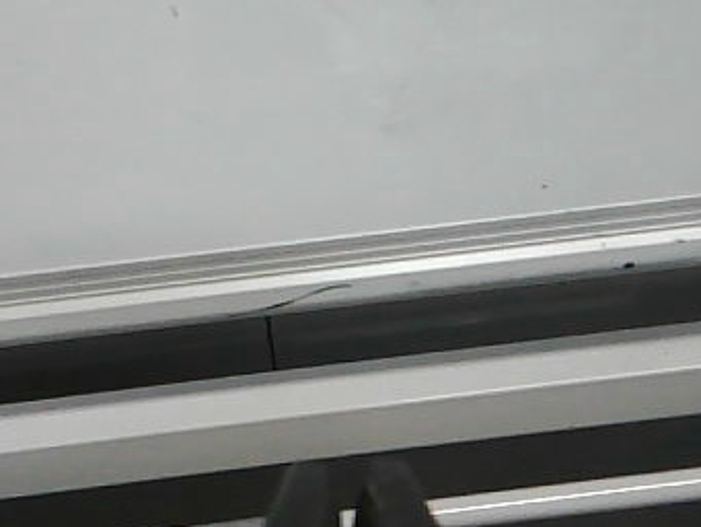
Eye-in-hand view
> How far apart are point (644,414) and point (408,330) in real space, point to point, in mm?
75
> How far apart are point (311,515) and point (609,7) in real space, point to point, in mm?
160
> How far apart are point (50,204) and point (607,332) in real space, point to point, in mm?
148
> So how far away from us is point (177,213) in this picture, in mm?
240
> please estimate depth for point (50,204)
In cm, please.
23.6
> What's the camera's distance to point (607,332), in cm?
27.4
